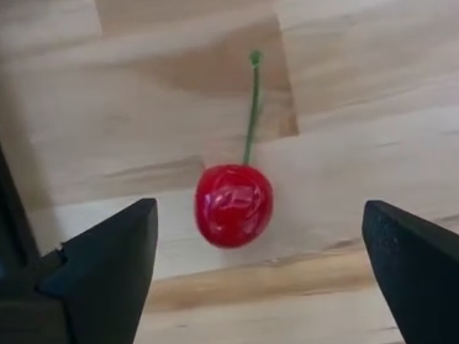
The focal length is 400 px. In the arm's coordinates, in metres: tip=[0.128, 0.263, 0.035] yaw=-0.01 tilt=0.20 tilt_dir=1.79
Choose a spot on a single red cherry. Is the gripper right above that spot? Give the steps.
Single red cherry: pixel (235, 205)
Where the gripper would land: (261, 204)
Error right in the picture ≈ -0.008 m
Error up in the picture ≈ 0.000 m
Picture right, in the arm's axes = (cos(yaw), sin(yaw)) = (cos(-0.01), sin(-0.01)) = (1.000, -0.010)
Picture up, in the arm's axes = (-sin(yaw), cos(yaw)) = (0.010, 1.000)
Move = error right * picture right + error up * picture up = -0.008 * (1.000, -0.010) + 0.000 * (0.010, 1.000) = (-0.008, 0.000) m
New position = tip + move = (0.128, 0.263) + (-0.008, 0.000) = (0.120, 0.263) m
Distance to move = sqrt((-0.008)^2 + 0.000^2) = 0.008 m
Lined up (within 0.02 m)? 0.008 < 0.02, so yes
